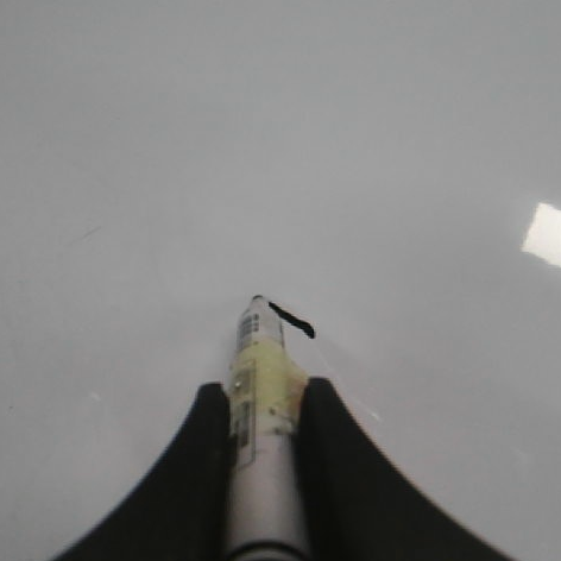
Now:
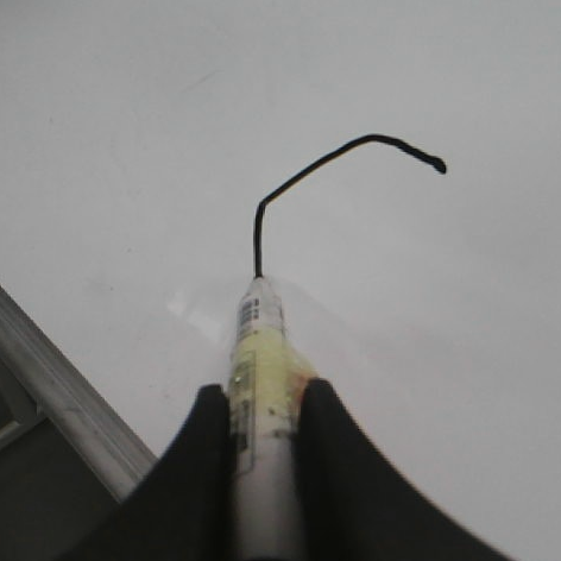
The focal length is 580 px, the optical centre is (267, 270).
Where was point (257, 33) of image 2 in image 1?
[142, 193]
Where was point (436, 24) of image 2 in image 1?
[303, 197]
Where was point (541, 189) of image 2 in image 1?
[397, 356]
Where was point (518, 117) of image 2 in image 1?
[375, 287]
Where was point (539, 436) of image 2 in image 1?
out of view
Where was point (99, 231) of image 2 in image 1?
out of view
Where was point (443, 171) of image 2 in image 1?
[314, 335]
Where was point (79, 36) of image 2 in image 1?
out of view
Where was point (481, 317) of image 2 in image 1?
hidden
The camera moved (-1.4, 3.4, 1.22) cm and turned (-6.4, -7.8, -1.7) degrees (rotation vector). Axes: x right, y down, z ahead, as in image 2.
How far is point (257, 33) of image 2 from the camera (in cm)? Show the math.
In image 1: (142, 193)
Lens distortion: small
With the camera's turn undone = (142, 193) rotated by (6.4, 7.8, 1.7) degrees = (224, 125)
Disparity in y = 125 - 33 = 92 px
Pixels from centre = 125 - 270 = -145 px
Depth = (focal length * move down - pixels from centre * move ahead) / disparity = (580 * 3.4 - (-145) * 1.22) / 92 = (1972 - (-176.9)) / 92 = 2148.9 / 92 = 23.4 cm
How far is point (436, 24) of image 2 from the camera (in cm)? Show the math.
In image 1: (303, 197)
Lens distortion: small
With the camera's turn undone = (303, 197) rotated by (6.4, 7.8, 1.7) degrees = (388, 130)
Disparity in y = 130 - 24 = 106 px
Pixels from centre = 130 - 270 = -140 px
Depth = (focal length * move down - pixels from centre * move ahead) / disparity = (580 * 3.4 - (-140) * 1.22) / 106 = (1972 - (-170.8)) / 106 = 2142.8 / 106 = 20.2 cm
